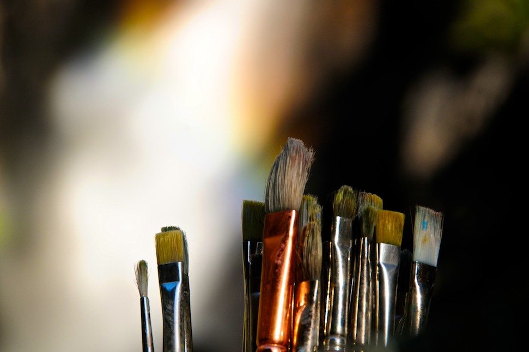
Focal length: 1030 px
Q: Straight-line distance, the paintbrush near (339,268) to the flat brush bristle near (288,177)?
A: 1.5 in
Q: Check the length of the flat brush bristle near (288,177).
A: 1.1 in
Q: In this picture, how far from the camera is the flat brush bristle near (288,177)?
A: 15.0 in
Q: How wide is the paintbrush near (339,268), for grasping purposes?
A: 0.3 in
